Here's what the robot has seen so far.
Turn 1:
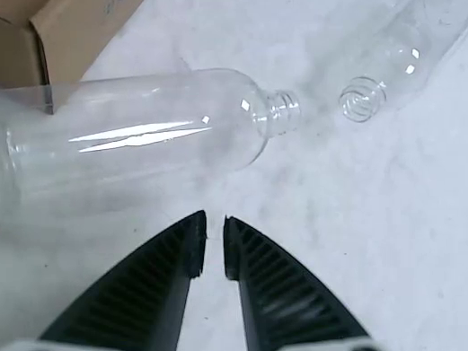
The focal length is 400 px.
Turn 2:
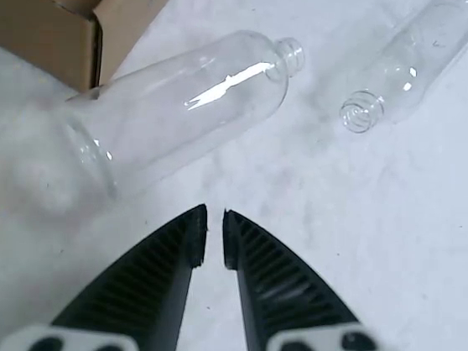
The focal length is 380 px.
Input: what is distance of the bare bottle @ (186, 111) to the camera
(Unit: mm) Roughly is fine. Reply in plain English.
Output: In camera coordinates, the bare bottle @ (186, 111) has a depth of 189 millimetres.
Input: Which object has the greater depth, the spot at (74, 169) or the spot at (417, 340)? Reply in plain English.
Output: Looking at the spot at (74, 169) and the spot at (417, 340), the one further back is the spot at (417, 340).
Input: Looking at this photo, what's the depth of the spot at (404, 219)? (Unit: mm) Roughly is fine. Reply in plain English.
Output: The depth of the spot at (404, 219) is 219 millimetres.
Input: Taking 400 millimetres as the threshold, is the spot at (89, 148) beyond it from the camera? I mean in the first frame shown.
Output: no
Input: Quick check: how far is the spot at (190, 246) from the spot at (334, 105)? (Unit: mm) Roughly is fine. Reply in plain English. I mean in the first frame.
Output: From the spot at (190, 246) to the spot at (334, 105) it is 137 millimetres.
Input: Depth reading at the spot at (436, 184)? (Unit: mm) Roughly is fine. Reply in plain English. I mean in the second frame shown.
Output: The distance between the lens and the spot at (436, 184) is 238 millimetres.
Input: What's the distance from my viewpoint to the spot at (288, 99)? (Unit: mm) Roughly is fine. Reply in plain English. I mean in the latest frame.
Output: Seen from the camera, the spot at (288, 99) lies at a depth of 216 millimetres.
